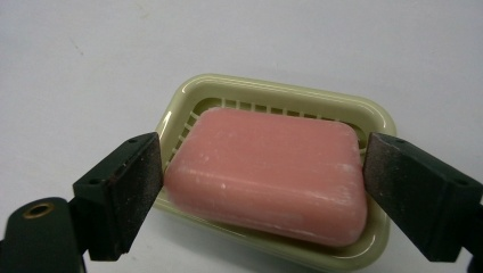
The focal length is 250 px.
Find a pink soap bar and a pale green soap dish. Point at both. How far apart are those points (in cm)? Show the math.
Pink soap bar: at (263, 172), depth ≈ 8.1 cm
Pale green soap dish: at (209, 91), depth ≈ 15.5 cm
Gap in the image plane ≈ 4.8 cm
Depth gap = 15.5 - 8.1 = 7.4 cm
Total distance = sqrt(gap in the image plane^2 + depth gap^2) = sqrt(4.8^2 + 7.4^2) = 8.8 cm
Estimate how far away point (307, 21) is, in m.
0.208
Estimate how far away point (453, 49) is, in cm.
17.3
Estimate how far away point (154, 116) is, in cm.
18.6
